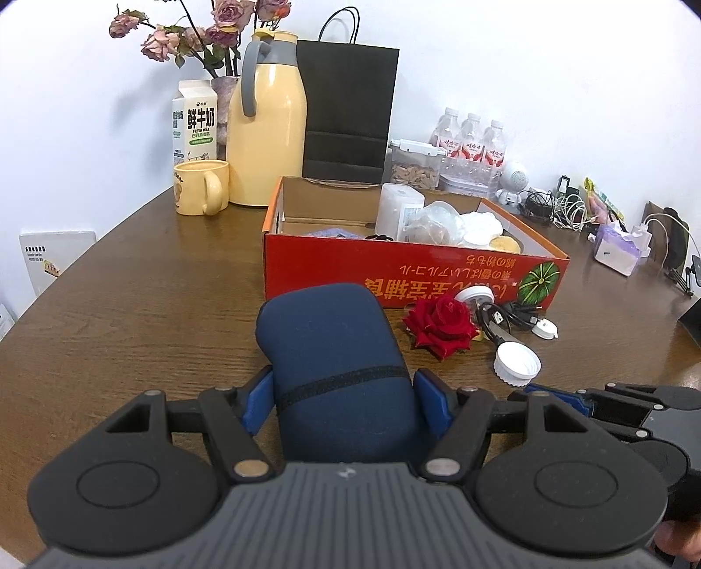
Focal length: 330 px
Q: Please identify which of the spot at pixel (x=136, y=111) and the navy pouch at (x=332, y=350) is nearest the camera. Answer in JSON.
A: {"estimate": "navy pouch at (x=332, y=350)"}
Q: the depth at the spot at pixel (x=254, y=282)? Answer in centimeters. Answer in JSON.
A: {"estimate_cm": 33.3}
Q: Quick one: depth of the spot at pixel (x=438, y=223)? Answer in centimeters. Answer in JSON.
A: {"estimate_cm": 33.8}
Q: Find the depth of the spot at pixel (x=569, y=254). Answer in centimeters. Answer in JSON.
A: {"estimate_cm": 56.5}
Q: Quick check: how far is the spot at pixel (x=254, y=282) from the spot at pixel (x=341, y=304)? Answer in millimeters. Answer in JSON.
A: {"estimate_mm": 191}
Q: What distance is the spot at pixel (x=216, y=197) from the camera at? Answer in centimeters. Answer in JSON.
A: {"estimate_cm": 44.4}
